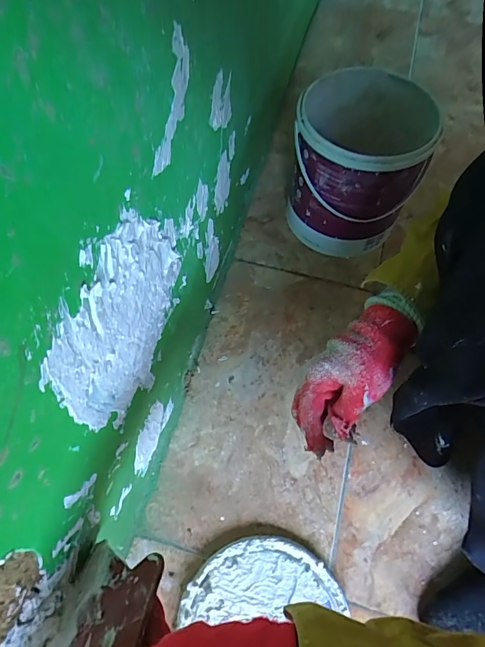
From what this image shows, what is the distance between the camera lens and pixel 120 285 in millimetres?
311

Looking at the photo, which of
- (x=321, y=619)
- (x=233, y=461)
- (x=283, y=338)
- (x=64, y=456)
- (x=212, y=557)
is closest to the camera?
(x=321, y=619)

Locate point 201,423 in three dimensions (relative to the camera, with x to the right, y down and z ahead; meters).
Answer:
(-0.053, 0.130, 0.523)

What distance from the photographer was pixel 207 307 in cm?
59.7

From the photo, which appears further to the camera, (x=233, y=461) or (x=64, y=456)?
(x=233, y=461)

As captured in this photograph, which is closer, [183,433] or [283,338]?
[183,433]

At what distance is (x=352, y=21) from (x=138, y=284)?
1.031 m

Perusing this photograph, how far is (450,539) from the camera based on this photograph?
46.4cm

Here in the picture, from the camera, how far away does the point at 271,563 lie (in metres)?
0.440

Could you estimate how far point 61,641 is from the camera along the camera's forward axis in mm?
293

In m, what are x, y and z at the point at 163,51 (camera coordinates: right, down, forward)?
(-0.057, -0.198, 0.295)

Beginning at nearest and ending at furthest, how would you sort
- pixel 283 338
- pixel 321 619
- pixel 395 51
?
pixel 321 619, pixel 283 338, pixel 395 51

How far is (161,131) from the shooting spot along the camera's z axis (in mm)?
317

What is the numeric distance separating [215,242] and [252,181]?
22.0 cm

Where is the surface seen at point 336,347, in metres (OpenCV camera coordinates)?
(0.090, 0.023, 0.388)

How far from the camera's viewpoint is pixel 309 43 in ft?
3.092

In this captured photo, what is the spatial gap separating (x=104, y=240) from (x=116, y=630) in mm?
260

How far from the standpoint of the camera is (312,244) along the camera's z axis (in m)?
0.641

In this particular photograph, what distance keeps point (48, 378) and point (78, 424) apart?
6.3 centimetres

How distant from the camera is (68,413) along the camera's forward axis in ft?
0.921

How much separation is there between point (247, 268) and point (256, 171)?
0.683ft

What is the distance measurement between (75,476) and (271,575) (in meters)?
0.252

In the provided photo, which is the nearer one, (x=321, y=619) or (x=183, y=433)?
(x=321, y=619)
